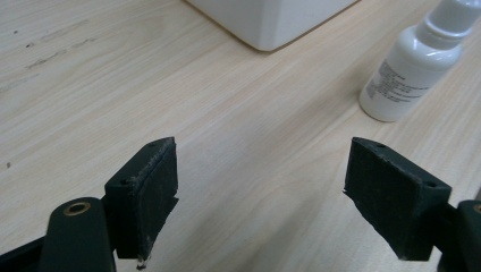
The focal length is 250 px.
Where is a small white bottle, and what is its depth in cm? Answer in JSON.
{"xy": [424, 53], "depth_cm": 12.0}
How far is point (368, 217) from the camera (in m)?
0.085
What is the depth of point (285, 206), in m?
0.132
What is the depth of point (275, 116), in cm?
16.3
